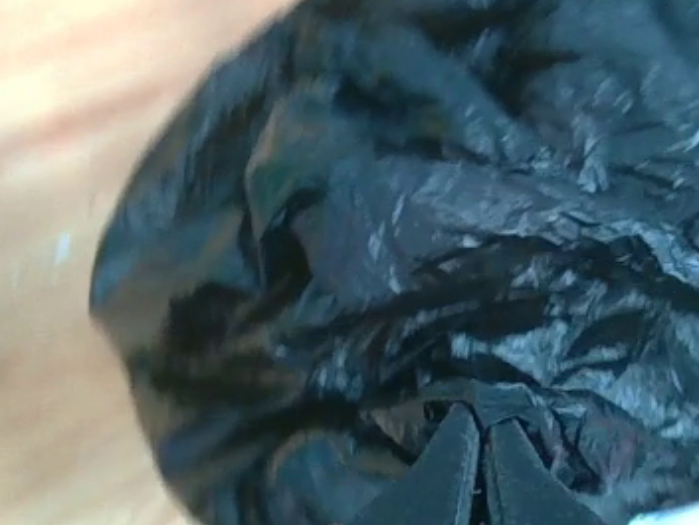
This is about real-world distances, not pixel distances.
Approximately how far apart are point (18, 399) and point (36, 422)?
14 mm

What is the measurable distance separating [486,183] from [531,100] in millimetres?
26

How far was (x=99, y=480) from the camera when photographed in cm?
43.0

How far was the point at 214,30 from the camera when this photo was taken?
1.736 ft

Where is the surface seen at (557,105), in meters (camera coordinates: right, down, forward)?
(0.048, -0.036, 0.192)

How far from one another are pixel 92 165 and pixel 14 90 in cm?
5.1

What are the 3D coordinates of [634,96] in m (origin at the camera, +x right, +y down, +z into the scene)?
(0.066, -0.039, 0.193)

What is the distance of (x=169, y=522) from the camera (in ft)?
1.430

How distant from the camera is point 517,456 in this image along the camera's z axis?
0.108 m

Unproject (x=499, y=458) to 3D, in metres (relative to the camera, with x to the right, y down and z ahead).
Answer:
(0.019, 0.025, 0.107)

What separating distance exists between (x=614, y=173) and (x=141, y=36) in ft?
1.237

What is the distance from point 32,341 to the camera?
436mm

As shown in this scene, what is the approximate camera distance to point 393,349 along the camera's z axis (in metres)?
0.181

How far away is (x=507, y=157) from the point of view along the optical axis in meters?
0.188

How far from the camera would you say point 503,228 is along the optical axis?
0.178 metres

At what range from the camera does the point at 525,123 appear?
0.193 meters
